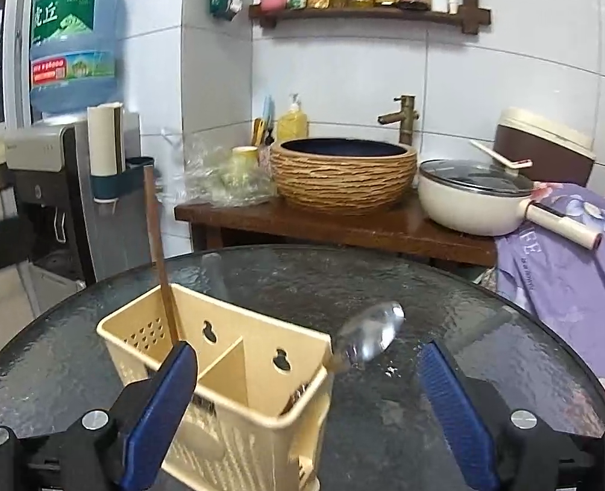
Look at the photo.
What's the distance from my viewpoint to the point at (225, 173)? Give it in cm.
96.6cm

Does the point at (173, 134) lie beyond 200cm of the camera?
no

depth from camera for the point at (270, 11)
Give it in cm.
101.7cm

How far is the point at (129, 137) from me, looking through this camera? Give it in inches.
36.9in

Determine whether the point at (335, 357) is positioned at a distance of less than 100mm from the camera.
no

